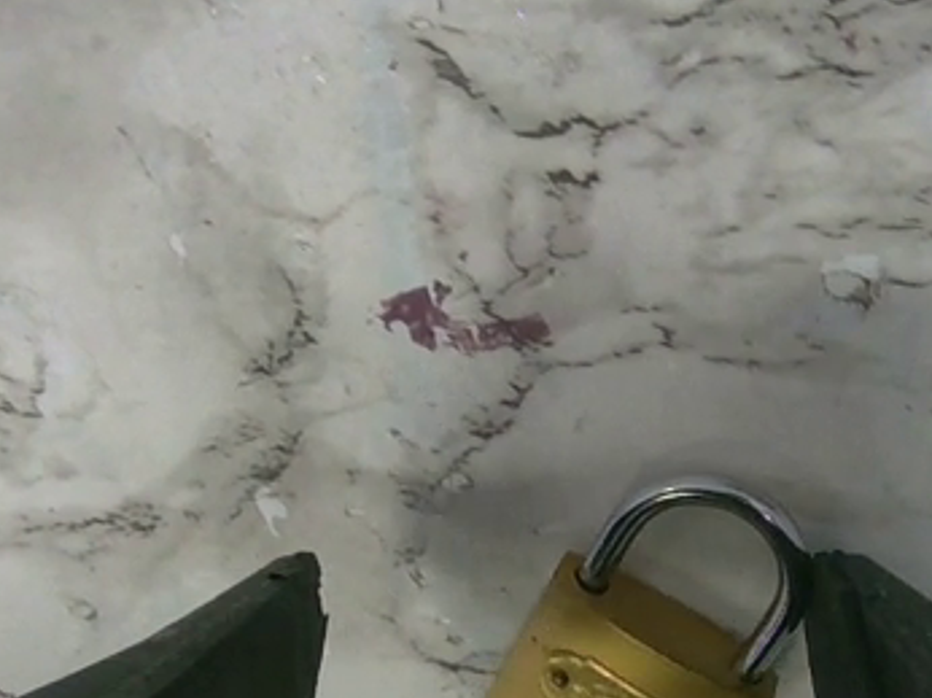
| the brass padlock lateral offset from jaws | 0.3 in right |
